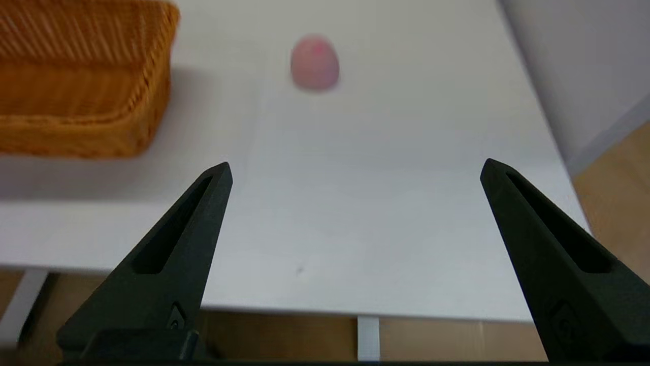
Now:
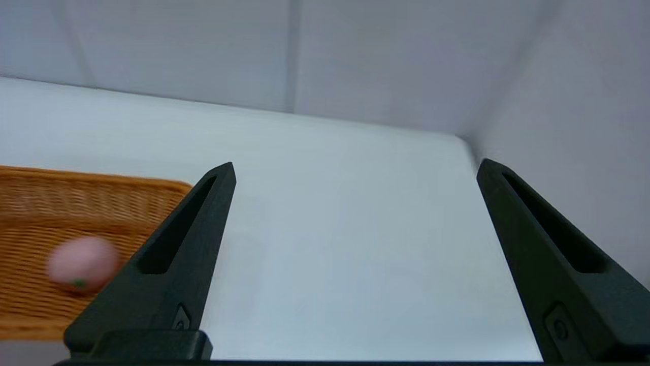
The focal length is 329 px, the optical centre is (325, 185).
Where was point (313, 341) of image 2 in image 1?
[310, 152]
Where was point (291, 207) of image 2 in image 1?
[282, 43]
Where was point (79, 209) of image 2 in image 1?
[48, 37]
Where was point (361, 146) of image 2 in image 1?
out of view
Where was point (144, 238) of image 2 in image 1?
[126, 72]
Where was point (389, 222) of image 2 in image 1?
[390, 55]
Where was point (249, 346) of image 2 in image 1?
[244, 156]
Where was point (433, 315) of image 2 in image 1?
[438, 131]
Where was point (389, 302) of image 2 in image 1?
[390, 120]
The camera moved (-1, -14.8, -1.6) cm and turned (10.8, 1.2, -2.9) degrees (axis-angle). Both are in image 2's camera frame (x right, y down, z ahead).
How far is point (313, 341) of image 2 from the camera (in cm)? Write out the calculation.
Same point in image 1: (310, 152)
Lens distortion: small
With the camera's turn undone = (310, 152) rotated by (-10.8, -1.2, 2.9) degrees = (303, 213)
Parallax in y = 213 - 341 = -128 px
Pixels from centre = 213 - 185 = 28 px
Depth = (focal length * move down - pixels from centre * move ahead) / parallax = (329 * (-14.8) - 28 * (-1.6)) / (-128) = (-4869.2 - (-44.8)) / (-128) = -4824.4 / (-128) = 37.7 cm
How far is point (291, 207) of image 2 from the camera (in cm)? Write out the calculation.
Same point in image 1: (282, 43)
Lens distortion: small
With the camera's turn undone = (282, 43) rotated by (-10.8, -1.2, 2.9) degrees = (283, 110)
Parallax in y = 110 - 207 = -97 px
Pixels from centre = 110 - 185 = -75 px
Depth = (focal length * move down - pixels from centre * move ahead) / parallax = (329 * (-14.8) - (-75) * (-1.6)) / (-97) = (-4869.2 - 120) / (-97) = -4989.2 / (-97) = 51.4 cm
